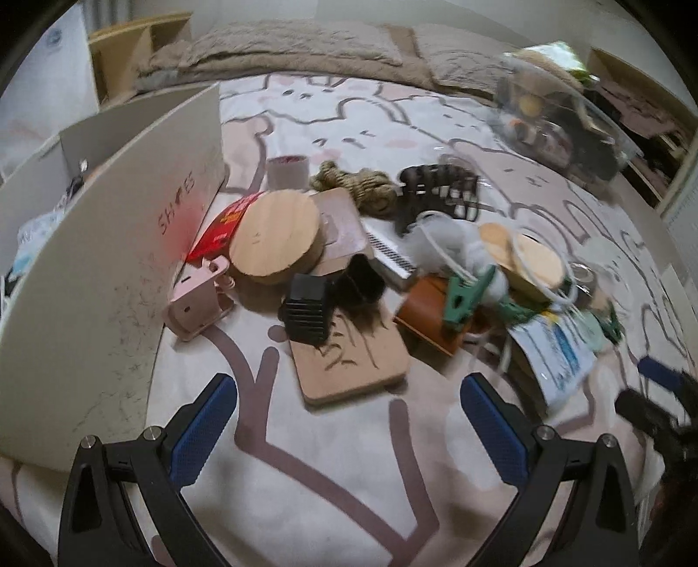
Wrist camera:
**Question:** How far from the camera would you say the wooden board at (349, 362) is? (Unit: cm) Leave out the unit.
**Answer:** 14.5

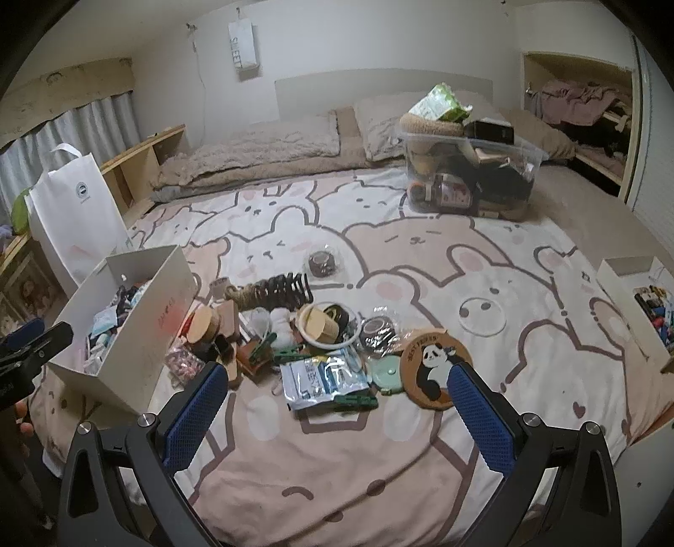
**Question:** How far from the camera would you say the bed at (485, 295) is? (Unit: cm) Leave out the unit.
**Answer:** 38.3

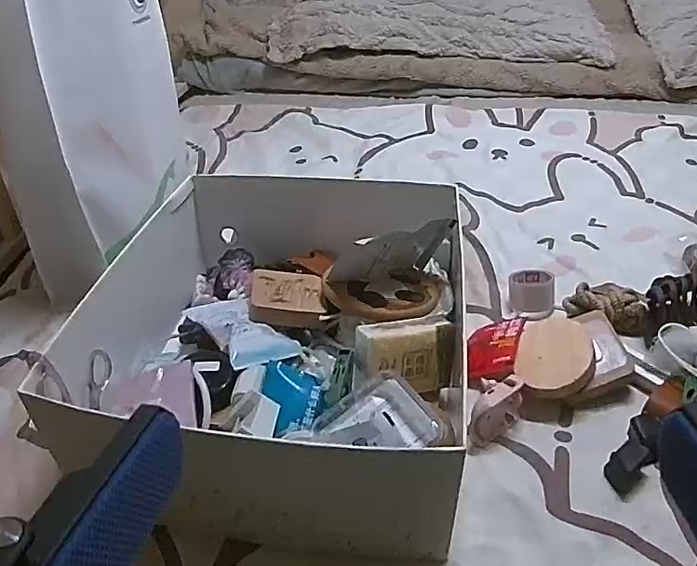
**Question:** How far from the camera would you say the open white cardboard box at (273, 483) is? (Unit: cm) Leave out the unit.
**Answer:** 29.5

